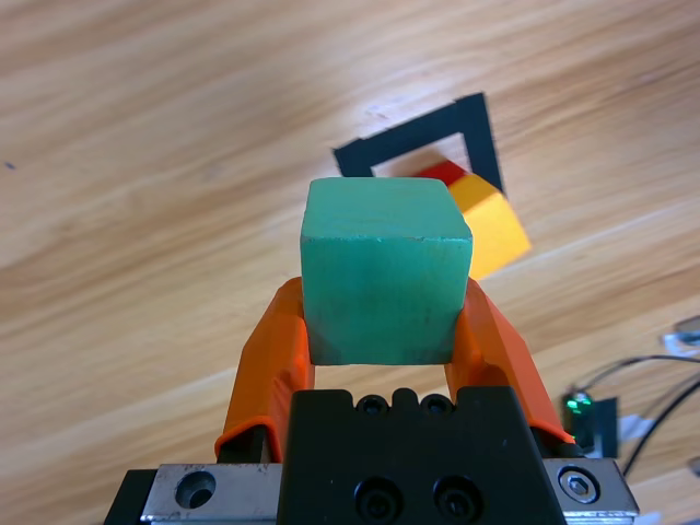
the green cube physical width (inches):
1.6
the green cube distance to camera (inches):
4.0
